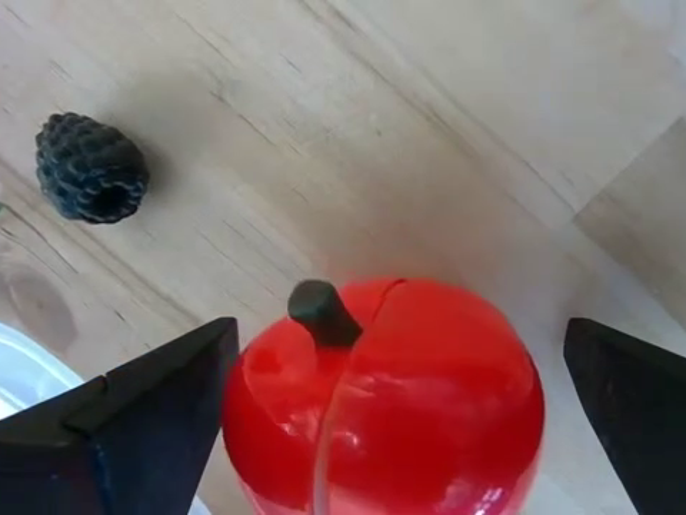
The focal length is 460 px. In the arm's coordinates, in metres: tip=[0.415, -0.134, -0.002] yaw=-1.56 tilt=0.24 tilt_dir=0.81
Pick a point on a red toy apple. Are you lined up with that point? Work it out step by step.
Red toy apple: at (385, 405)
Spot straight below the gripper: (413, 342)
Gap right in the picture ≈ -0.001 m
Gap up in the picture ≈ 0.003 m
Picture right, in the arm's axes = (cos(yaw), sin(yaw)) = (cos(-1.56), sin(-1.56)) = (0.011, -1.000)
Picture up, in the arm's axes = (-sin(yaw), cos(yaw)) = (1.000, 0.011)
Move = gap right × picture right + gap up × picture up = -0.001 × (0.011, -1.000) + 0.003 × (1.000, 0.011) = (0.003, 0.001) m
Target = tip + move = (0.415, -0.134) + (0.003, 0.001) = (0.418, -0.133) m
Distance to move = √(0.003² + 0.001²) = 0.003 m
Lined up (within 0.02 m)? 0.003 < 0.02, so yes
